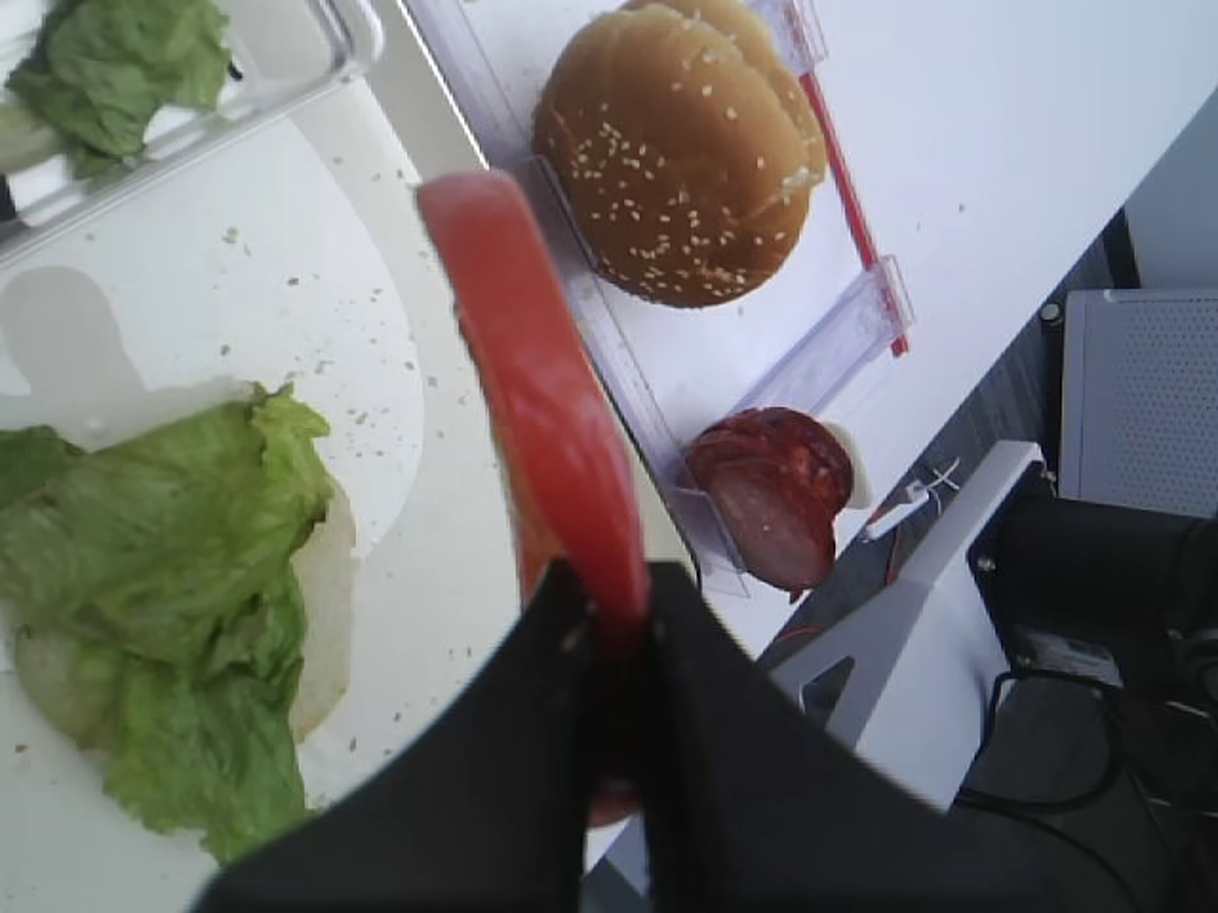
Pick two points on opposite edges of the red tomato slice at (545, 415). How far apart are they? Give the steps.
True size ≈ 5.8 cm
Edge pixels: (479, 172), (607, 644)
Size in the image = √((607 − 479)² + (644 − 172)²) = 489 px
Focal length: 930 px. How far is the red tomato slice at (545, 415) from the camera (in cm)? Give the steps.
Depth = focal length × true size ÷ size in the image = 930 × 5.8 ÷ 489 = 11.0 cm
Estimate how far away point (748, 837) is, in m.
0.060
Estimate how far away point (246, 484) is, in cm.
22.5
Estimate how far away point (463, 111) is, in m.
0.269
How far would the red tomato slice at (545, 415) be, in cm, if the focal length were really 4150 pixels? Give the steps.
Depth = focal length × true size ÷ size in the image = 4150 × 5.8 ÷ 489 = 49.2 cm
